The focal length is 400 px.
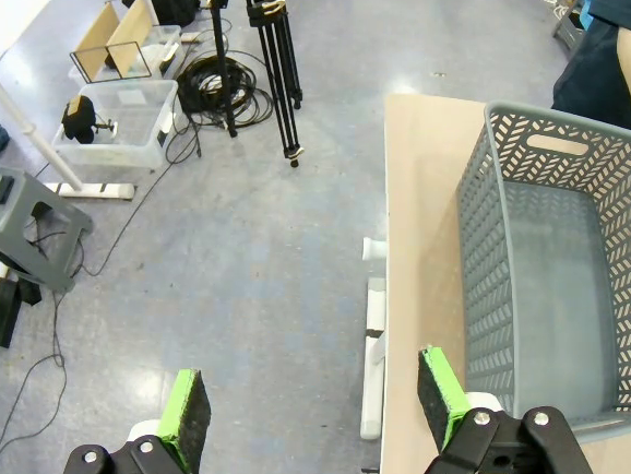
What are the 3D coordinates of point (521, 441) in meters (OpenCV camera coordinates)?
(0.054, 0.054, 0.084)

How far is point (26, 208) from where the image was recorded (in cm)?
105.4

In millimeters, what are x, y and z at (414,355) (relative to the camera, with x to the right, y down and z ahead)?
(97, 116, 368)

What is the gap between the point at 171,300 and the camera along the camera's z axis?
50.39 inches

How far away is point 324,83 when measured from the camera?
166.0 centimetres

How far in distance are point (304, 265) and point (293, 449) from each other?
60.2 cm

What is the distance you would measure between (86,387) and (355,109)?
1501mm

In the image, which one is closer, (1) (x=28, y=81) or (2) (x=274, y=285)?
(2) (x=274, y=285)

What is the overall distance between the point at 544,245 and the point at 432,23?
74.43 inches

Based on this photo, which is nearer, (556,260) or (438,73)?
(556,260)

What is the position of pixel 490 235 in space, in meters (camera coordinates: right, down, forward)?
(0.153, -0.002, 0.322)

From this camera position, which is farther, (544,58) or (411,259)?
(544,58)

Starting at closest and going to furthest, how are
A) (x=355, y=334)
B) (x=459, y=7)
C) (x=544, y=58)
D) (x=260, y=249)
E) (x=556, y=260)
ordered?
(x=556, y=260) < (x=355, y=334) < (x=260, y=249) < (x=544, y=58) < (x=459, y=7)

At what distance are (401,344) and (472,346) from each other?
0.07 m

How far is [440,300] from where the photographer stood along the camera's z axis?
0.39 m

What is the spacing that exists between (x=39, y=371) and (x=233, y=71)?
59.23 inches

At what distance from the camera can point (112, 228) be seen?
4.595ft

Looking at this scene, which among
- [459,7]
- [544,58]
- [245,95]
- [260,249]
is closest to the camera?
[260,249]

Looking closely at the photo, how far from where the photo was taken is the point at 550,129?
13.72 inches

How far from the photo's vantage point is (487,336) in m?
0.31

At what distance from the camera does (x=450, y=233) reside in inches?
16.52

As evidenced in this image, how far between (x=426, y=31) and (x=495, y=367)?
6.528 feet

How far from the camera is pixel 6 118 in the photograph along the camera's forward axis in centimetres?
176.9
